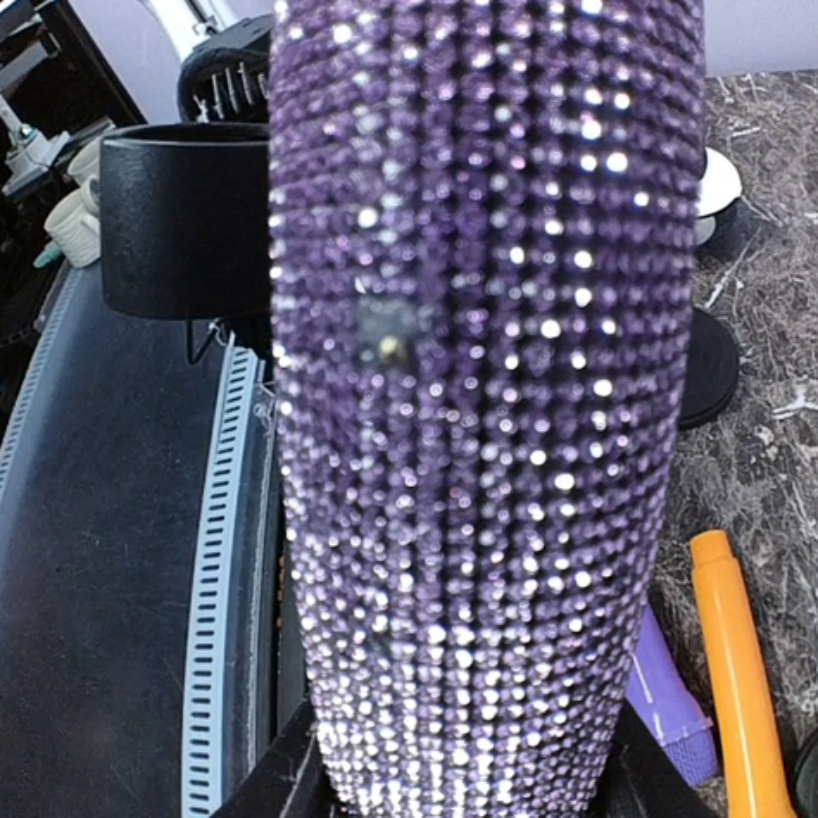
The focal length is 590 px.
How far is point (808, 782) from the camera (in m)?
0.254
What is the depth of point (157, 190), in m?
0.110
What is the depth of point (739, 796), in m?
0.253
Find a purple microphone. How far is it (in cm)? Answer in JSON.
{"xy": [485, 161], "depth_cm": 4.0}
